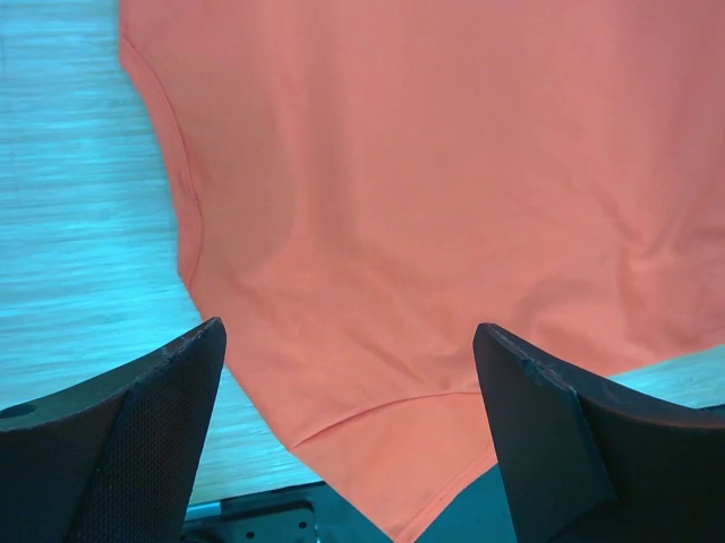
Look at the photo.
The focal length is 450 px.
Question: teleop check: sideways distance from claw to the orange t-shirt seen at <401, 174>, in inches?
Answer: 1.2 in right

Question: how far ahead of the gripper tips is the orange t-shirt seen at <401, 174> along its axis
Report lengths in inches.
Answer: 6.8 in

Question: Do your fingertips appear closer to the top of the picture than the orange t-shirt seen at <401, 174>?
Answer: no

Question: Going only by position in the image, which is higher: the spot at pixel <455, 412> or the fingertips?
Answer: the fingertips

